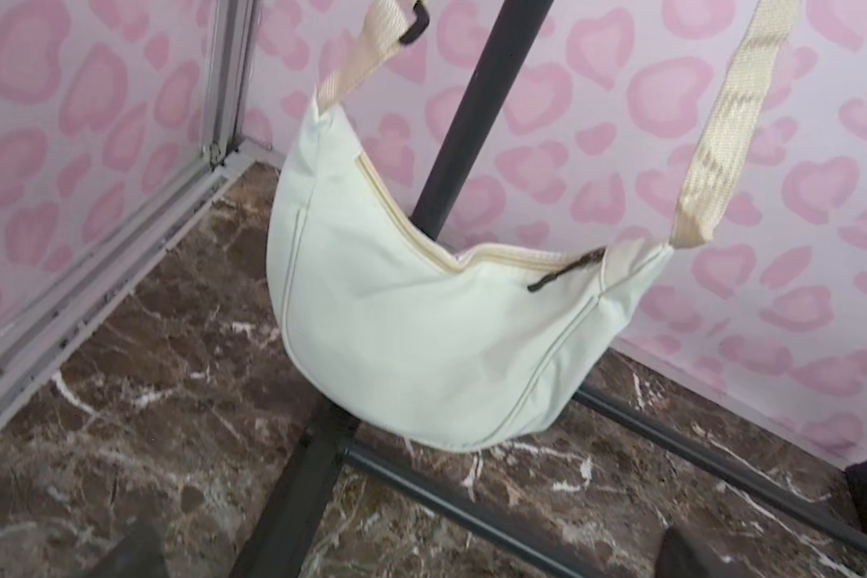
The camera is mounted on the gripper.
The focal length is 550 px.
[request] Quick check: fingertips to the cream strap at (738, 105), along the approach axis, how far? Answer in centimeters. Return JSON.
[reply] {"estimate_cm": 18.9}
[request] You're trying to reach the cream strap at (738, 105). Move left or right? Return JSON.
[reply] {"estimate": "right"}
